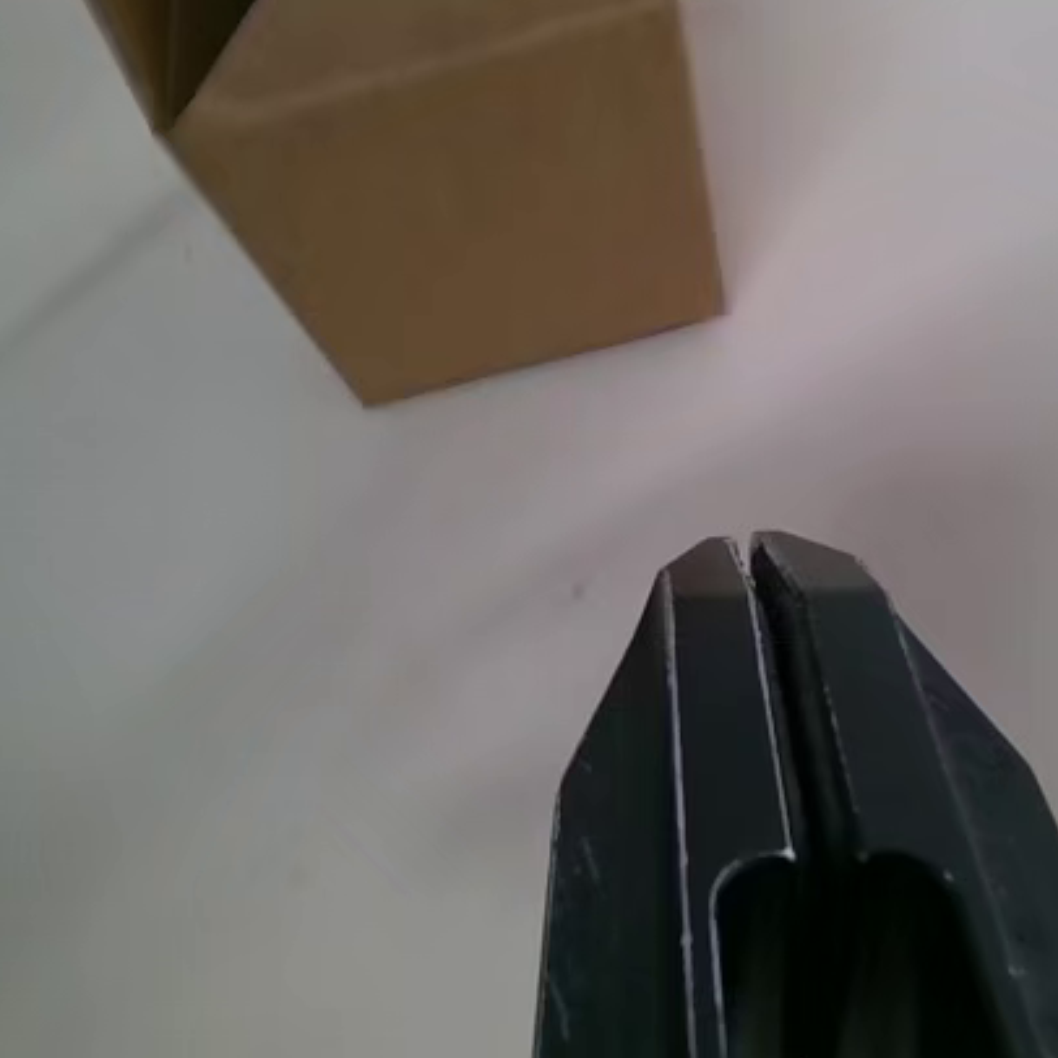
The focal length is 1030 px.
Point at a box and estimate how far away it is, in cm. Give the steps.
Pixel: (426, 100)
Edges: (176, 155), (690, 85)
Size in pixels = sqrt((690 - 176)^2 + (155 - 85)^2) = 519 px
Physical size: about 6.9 cm
Distance from the camera = focal length * physical size / size in pixels = 1030 * 6.9 / 519 = 13.7 cm
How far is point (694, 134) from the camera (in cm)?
14.6
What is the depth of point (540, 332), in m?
0.173
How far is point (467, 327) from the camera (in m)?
0.169
